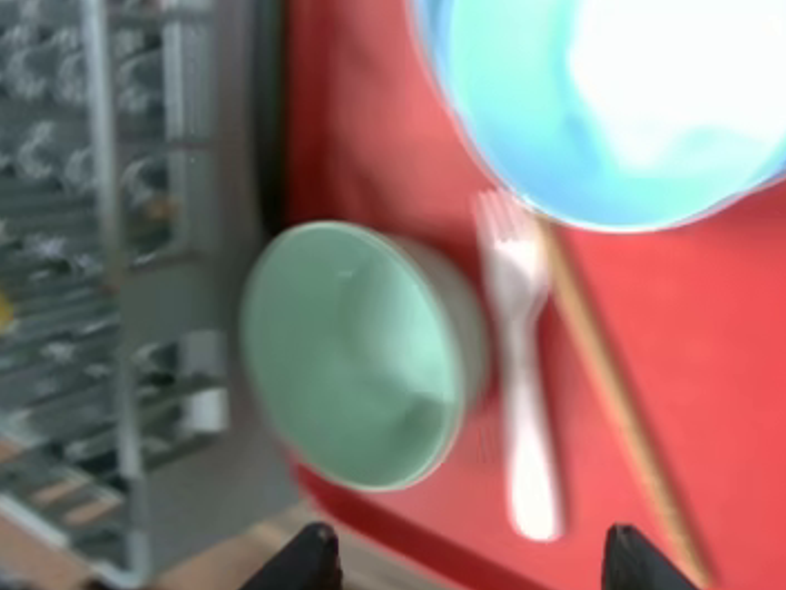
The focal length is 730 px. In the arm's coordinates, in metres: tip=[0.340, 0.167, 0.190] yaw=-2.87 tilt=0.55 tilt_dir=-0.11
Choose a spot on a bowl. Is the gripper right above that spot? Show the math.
Bowl: at (359, 319)
Spot straight below the gripper: (741, 281)
Error right in the picture ≈ -0.178 m
Error up in the picture ≈ -0.041 m
Picture right, in the arm's axes = (cos(yaw), sin(yaw)) = (cos(-2.87), sin(-2.87)) = (-0.963, -0.268)
Picture up, in the arm's axes = (-sin(yaw), cos(yaw)) = (0.268, -0.963)
Move = error right × picture right + error up × picture up = -0.178 × (-0.963, -0.268) + (-0.041) × (0.268, -0.963) = (0.160, 0.087) m
Target = tip + move = (0.340, 0.167) + (0.160, 0.087) = (0.500, 0.254) m
Distance to move = √(0.160² + 0.087²) = 0.182 m
Lined up (within 0.02 m)? 0.182 ≥ 0.02, so no
